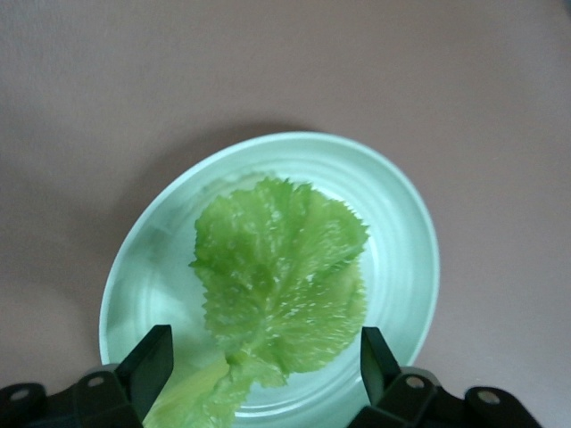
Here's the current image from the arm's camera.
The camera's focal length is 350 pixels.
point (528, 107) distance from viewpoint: 10.3 in.
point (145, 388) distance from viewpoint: 4.9 in.
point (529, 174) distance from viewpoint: 10.9 in.
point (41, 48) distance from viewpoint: 5.8 in.
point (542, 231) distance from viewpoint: 11.7 in.
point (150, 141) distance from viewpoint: 6.7 in.
